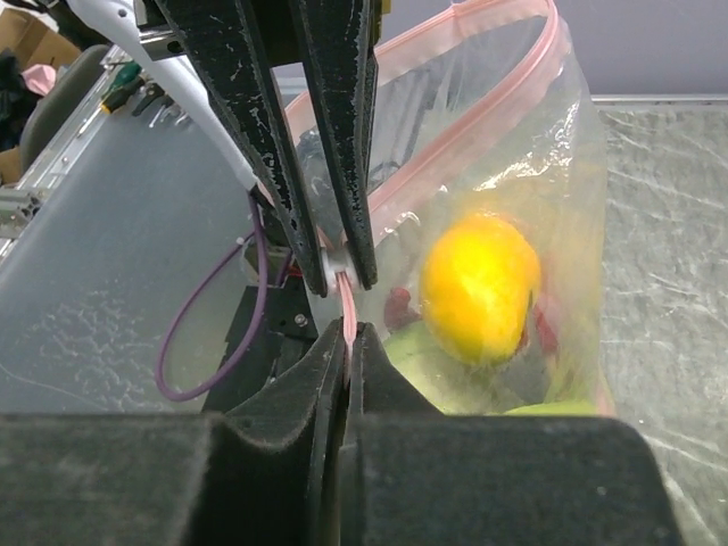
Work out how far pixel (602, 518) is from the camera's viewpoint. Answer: 29 millimeters from the camera.
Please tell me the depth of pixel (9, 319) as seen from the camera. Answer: About 596 millimeters from the camera.
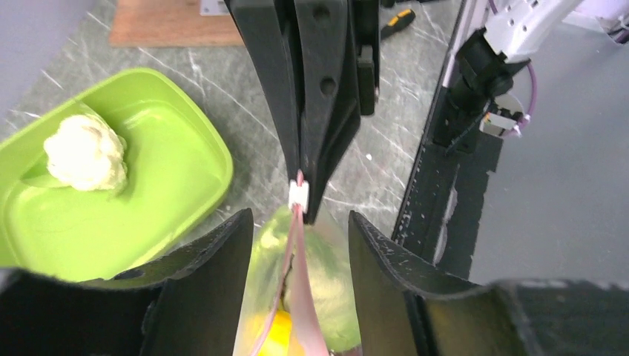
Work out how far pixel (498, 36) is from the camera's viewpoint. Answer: 415 millimeters from the camera.
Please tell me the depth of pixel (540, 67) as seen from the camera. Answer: About 593 millimeters from the camera.
